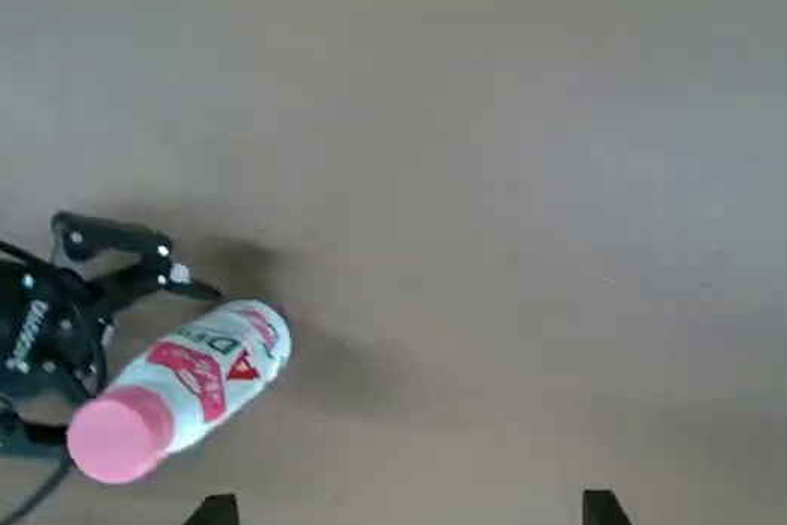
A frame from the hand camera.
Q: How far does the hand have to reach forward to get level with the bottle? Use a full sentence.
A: For the fingertips to be even with the bottle, the arm must advance 16.8cm.
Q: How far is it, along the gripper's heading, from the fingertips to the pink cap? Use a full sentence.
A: Only counting the approach direction, the pink cap is forward of the fingertip plane by 10.3cm.
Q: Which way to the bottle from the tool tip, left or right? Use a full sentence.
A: The side of the gripper that the bottle is on is the left.
